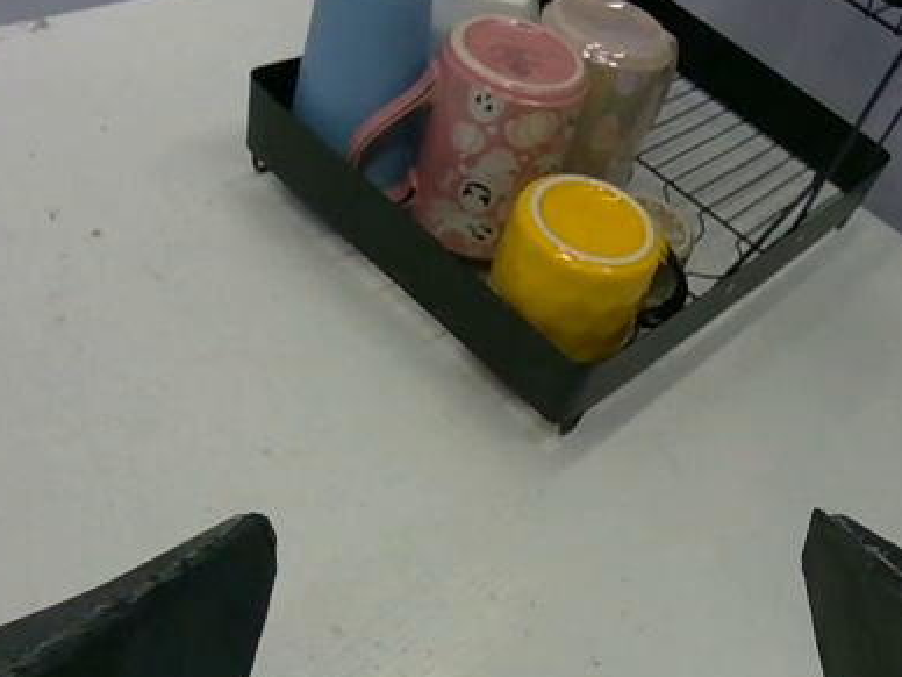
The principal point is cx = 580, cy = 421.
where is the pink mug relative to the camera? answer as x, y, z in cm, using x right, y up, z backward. (-3.9, 17.6, -47.7)
